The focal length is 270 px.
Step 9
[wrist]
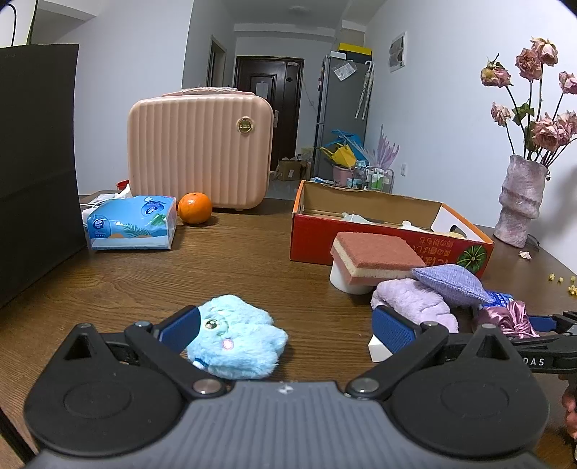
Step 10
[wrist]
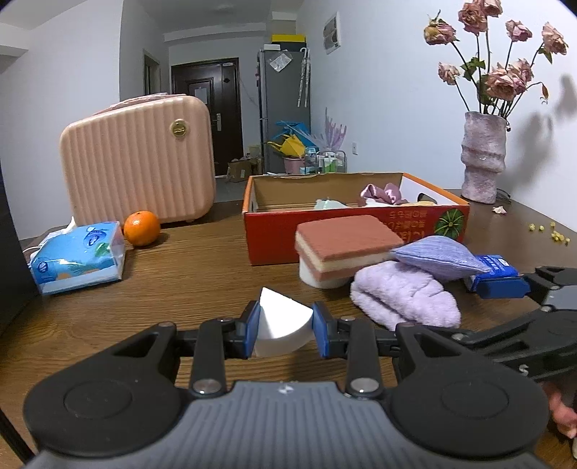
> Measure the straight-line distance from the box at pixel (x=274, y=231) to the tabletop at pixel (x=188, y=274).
122mm
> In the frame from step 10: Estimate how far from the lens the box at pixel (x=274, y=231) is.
317mm
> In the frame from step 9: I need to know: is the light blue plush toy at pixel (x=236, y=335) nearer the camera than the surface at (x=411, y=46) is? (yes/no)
yes
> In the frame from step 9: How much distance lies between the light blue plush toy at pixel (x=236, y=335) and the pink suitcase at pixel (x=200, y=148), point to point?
394mm
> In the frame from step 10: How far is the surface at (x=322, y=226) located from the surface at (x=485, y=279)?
201mm
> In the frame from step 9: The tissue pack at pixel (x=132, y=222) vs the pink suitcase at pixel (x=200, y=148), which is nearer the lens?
the tissue pack
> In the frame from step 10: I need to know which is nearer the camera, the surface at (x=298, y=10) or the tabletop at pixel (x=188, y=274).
the tabletop at pixel (x=188, y=274)
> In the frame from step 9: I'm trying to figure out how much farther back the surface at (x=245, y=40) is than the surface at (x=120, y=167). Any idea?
1147mm
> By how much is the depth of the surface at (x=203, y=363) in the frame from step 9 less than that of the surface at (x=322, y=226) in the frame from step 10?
106mm
